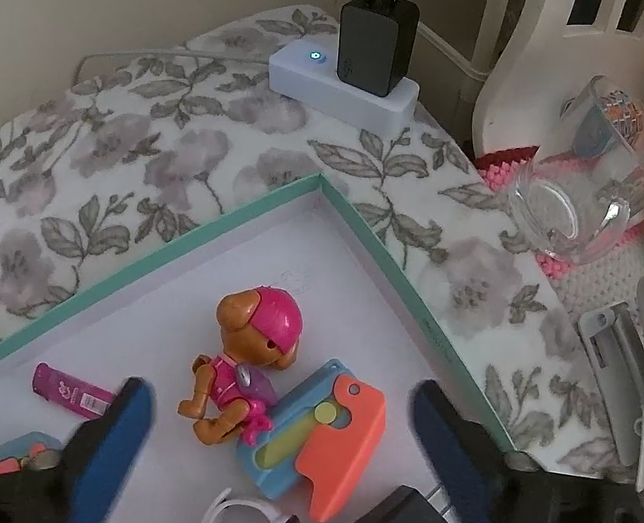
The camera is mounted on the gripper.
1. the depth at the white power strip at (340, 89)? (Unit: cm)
roughly 26.1 cm
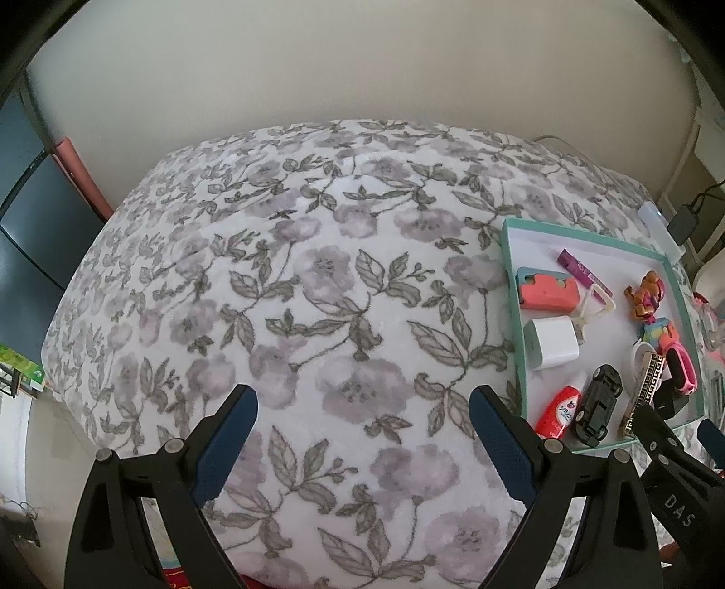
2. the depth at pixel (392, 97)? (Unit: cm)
roughly 42.8 cm
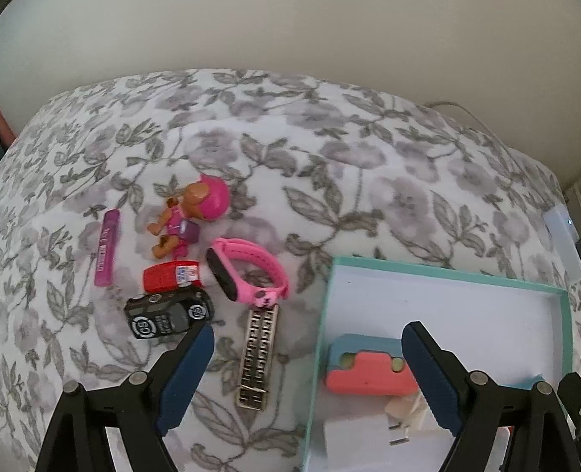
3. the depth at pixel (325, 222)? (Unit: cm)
roughly 23.2 cm
